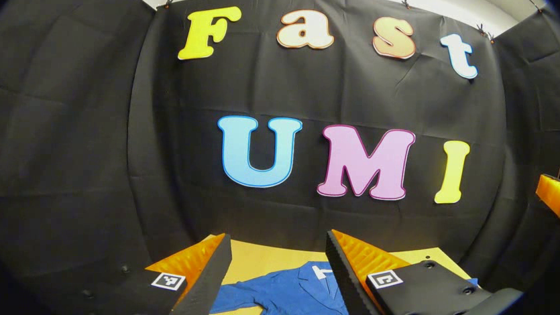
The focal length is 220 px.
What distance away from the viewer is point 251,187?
0.87 meters

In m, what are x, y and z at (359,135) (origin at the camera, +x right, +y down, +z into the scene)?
(0.303, -0.093, 0.770)

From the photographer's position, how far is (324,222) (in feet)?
2.80

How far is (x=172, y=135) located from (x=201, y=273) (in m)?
0.94

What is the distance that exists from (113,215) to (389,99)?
1.30 meters

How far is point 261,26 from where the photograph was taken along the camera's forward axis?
79.1 cm

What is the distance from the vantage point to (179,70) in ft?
2.75

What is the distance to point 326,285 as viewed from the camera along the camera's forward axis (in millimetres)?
618

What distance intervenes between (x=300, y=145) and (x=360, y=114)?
27.0 centimetres

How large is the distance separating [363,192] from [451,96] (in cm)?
62.1

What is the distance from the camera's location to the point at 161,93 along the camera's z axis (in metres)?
0.86

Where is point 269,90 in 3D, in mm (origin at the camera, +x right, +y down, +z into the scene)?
(-40, -301, 815)

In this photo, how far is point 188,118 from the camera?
86.6 cm

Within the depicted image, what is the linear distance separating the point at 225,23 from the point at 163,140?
698mm

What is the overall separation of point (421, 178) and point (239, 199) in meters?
0.78

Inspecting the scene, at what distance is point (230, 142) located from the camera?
33.32 inches

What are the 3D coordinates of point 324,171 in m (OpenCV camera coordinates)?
(0.175, 0.062, 0.821)

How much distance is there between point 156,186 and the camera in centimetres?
89.6
